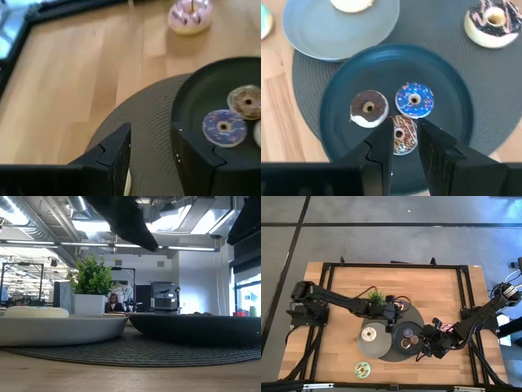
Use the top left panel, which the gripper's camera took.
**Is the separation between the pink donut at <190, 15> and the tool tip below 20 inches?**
Yes.

